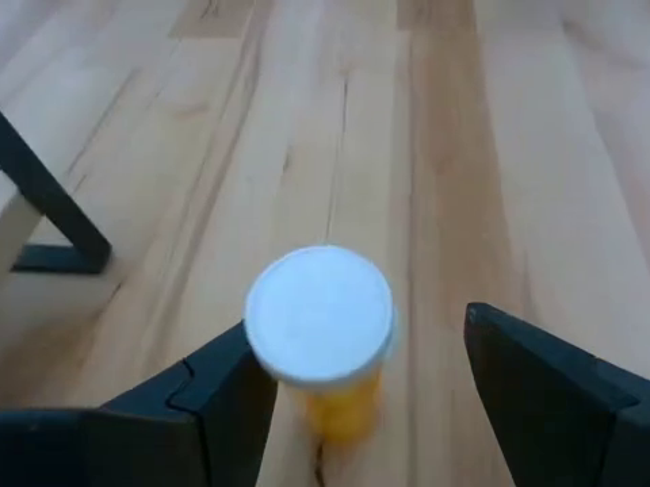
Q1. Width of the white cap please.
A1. 1.0 inches

